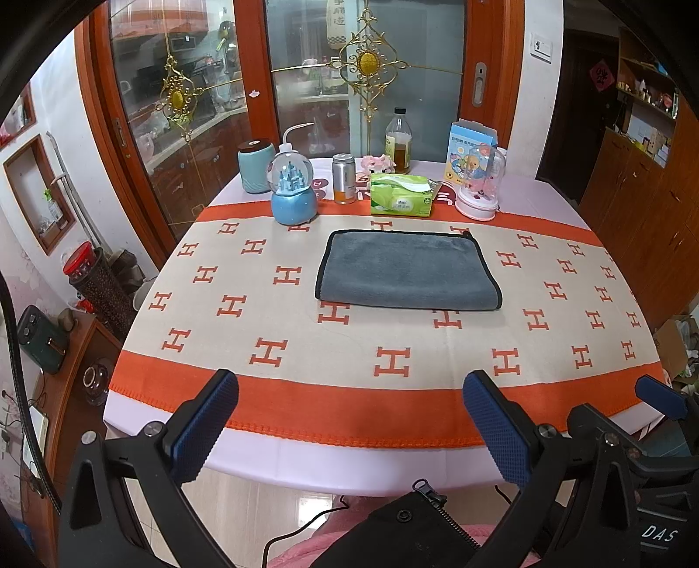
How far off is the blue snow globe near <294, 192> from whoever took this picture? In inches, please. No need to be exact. about 20 in
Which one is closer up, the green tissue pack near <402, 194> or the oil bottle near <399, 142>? the green tissue pack
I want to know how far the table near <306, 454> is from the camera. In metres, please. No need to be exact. about 0.28 m
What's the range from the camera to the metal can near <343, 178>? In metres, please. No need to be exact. about 0.57 m
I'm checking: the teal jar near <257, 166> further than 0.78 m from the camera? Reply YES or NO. NO
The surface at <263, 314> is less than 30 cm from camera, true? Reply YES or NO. NO
